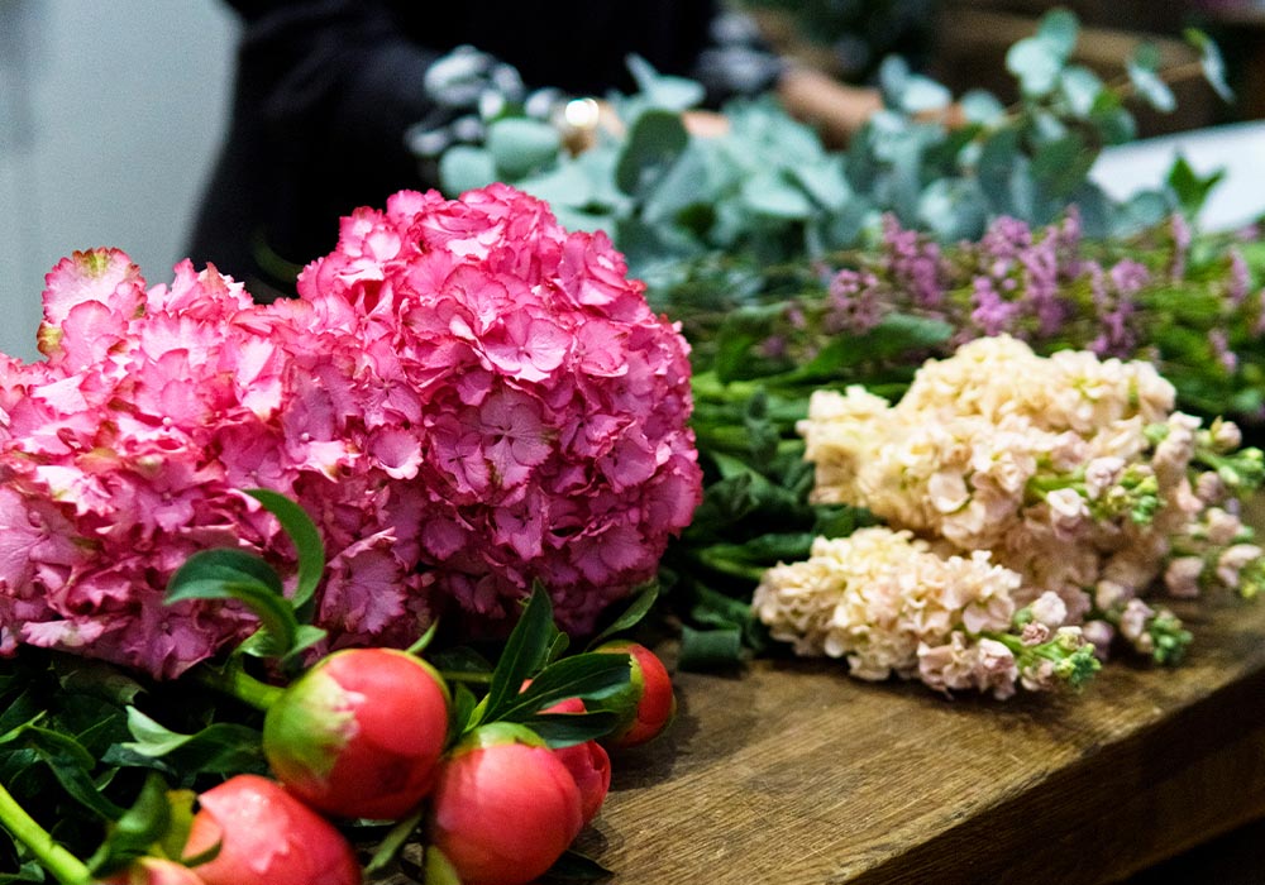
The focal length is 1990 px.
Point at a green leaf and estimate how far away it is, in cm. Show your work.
Position in the image: (873, 347)
Edges: (779, 378), (946, 323)
Apparent span = √((946 − 779)² + (378 − 323)²) = 176 px
Physical span ≈ 7.1 cm
Distance = focal length × physical span ÷ apparent span = 1990 × 7.1 ÷ 176 = 80.3 cm
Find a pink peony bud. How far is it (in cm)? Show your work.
Position in the image: (359, 733)
Edges: (275, 771), (447, 694)
Apparent span = √((447 − 275)² + (771 − 694)²) = 188 px
Physical span ≈ 5.2 cm
Distance = focal length × physical span ÷ apparent span = 1990 × 5.2 ÷ 188 = 55.0 cm
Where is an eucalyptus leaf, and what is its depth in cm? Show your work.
Position in the image: (650, 151)
Edges: (623, 191), (674, 114)
Apparent span = √((674 − 623)² + (191 − 114)²) = 92 px
Physical span ≈ 4.4 cm
Distance = focal length × physical span ÷ apparent span = 1990 × 4.4 ÷ 92 = 95.2 cm
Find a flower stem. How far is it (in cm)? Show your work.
Position in the image: (240, 685)
Edges: (196, 670), (276, 699)
Apparent span = √((276 − 196)² + (699 − 670)²) = 85 px
Physical span ≈ 2.5 cm
Distance = focal length × physical span ÷ apparent span = 1990 × 2.5 ÷ 85 = 58.5 cm
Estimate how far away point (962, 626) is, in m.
0.694
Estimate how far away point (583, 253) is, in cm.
65.3
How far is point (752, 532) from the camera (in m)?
0.767
